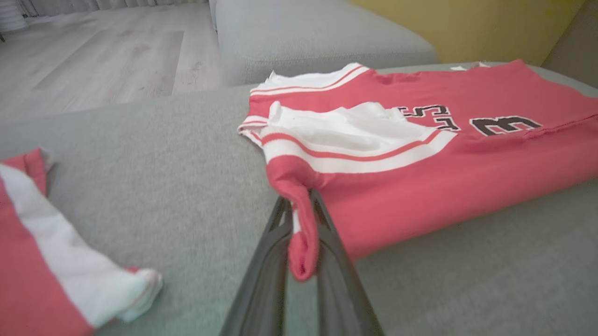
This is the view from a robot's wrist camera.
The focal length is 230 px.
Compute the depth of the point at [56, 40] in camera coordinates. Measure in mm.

1622 millimetres from the camera.

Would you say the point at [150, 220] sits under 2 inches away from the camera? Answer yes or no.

No

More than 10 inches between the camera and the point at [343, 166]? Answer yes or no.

No

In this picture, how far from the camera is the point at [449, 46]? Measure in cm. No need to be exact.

That's 62 centimetres.

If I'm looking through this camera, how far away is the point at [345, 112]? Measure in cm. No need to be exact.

Depth: 21 centimetres.

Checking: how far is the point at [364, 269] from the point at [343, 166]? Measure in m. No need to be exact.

I get 0.06 metres.

